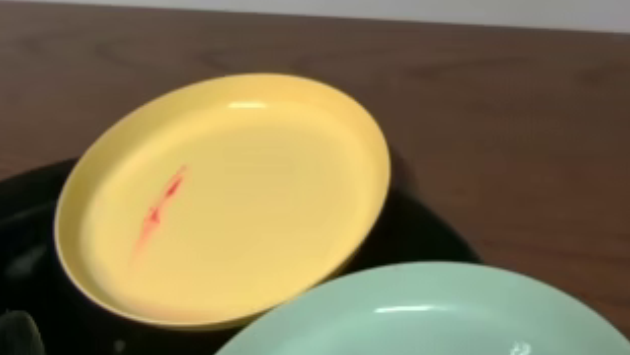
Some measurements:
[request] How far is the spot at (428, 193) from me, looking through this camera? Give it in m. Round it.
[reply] 0.39 m
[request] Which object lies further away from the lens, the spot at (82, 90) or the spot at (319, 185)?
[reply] The spot at (82, 90)
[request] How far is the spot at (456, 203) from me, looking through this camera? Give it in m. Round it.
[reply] 0.38 m
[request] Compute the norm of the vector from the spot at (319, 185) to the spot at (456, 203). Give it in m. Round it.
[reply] 0.08 m
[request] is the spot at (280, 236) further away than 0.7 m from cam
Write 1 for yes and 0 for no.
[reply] 0
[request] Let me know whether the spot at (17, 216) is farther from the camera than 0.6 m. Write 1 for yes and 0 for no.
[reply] 0
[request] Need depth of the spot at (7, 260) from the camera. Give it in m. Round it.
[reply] 0.37 m
